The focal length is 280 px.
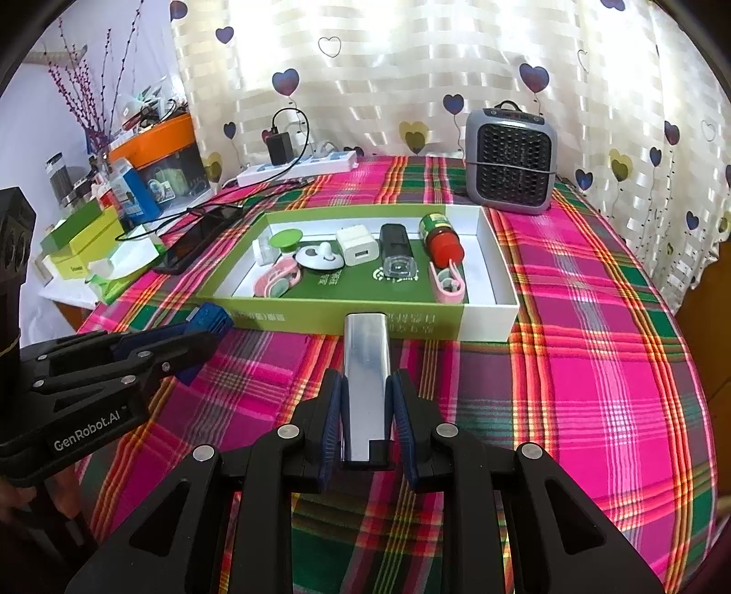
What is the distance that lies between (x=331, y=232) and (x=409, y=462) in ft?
0.88

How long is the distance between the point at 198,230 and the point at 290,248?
22.2cm

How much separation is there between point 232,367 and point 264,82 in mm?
603

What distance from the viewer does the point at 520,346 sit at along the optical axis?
173mm

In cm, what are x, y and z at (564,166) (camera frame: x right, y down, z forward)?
(41.5, -29.0, 41.7)

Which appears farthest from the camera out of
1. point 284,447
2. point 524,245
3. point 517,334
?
point 524,245

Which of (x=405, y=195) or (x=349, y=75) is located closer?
(x=405, y=195)

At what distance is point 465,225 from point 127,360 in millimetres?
297

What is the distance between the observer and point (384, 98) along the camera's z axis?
446mm

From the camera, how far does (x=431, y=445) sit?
7.4 cm

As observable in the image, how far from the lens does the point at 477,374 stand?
6.48 inches

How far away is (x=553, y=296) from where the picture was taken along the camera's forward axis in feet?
0.66

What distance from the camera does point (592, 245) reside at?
0.820ft

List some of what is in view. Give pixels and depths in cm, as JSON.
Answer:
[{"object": "silver metal rectangular case", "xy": [366, 389], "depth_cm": 11.5}]

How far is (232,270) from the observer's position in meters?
0.25

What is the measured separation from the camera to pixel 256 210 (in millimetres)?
404

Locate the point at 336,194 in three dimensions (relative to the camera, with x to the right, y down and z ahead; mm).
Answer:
(-41, -166, 394)

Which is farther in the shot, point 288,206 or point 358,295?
point 288,206
